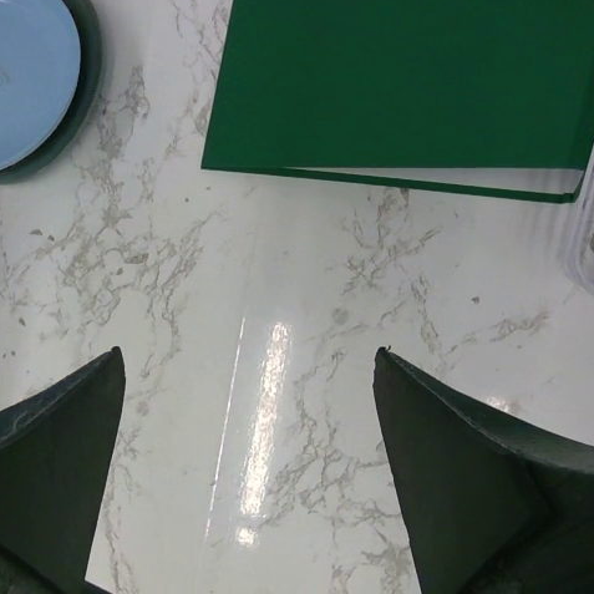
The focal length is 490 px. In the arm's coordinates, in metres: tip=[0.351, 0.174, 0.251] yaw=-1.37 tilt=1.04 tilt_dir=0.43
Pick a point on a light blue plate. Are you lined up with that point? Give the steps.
Light blue plate: pixel (0, 55)
Spot straight below the gripper: (366, 361)
Offset right in the image ~ -0.307 m
Offset up in the image ~ 0.282 m
Image right, in the arm's axes = (cos(yaw), sin(yaw)) = (cos(-1.37), sin(-1.37)) = (0.199, -0.980)
Image up, in the arm's axes = (-sin(yaw), cos(yaw)) = (0.980, 0.199)
Move = offset right * image right + offset up * image up = -0.307 * (0.199, -0.980) + 0.282 * (0.980, 0.199) = (0.215, 0.357) m
Goal = tip + move = (0.351, 0.174) + (0.215, 0.357) = (0.566, 0.531) m
Distance to move = sqrt(0.215**2 + 0.357**2) = 0.417 m
Lined up (within 0.02 m)? 0.417 >= 0.02, so no
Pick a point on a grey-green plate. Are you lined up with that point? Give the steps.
Grey-green plate: pixel (61, 142)
Spot straight below the gripper: (366, 361)
Offset right in the image ~ -0.273 m
Offset up in the image ~ 0.210 m
Image right, in the arm's axes = (cos(yaw), sin(yaw)) = (cos(-1.37), sin(-1.37)) = (0.199, -0.980)
Image up, in the arm's axes = (-sin(yaw), cos(yaw)) = (0.980, 0.199)
Move = offset right * image right + offset up * image up = -0.273 * (0.199, -0.980) + 0.210 * (0.980, 0.199) = (0.151, 0.309) m
Goal = tip + move = (0.351, 0.174) + (0.151, 0.309) = (0.502, 0.483) m
Distance to move = sqrt(0.151**2 + 0.309**2) = 0.344 m
Lined up (within 0.02 m)? 0.344 >= 0.02, so no
